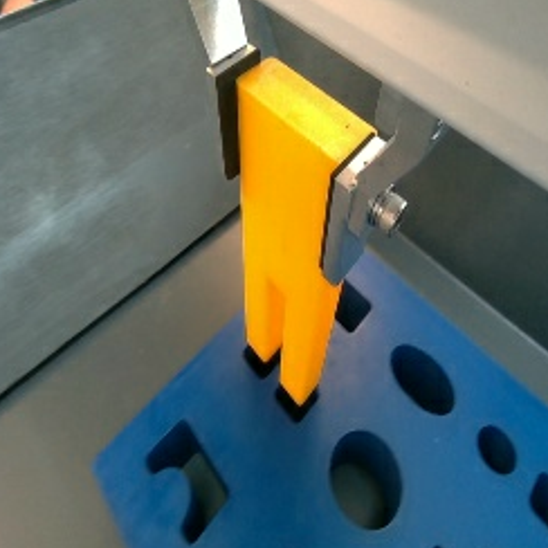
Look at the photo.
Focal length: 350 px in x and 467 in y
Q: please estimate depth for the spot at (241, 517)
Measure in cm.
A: 19.9 cm.
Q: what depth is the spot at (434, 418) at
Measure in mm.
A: 223 mm.
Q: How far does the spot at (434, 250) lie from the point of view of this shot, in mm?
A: 347 mm.
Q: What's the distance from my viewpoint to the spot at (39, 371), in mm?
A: 301 mm.
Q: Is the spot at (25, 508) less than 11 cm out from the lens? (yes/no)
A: No.
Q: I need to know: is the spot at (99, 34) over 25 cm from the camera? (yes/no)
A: Yes.
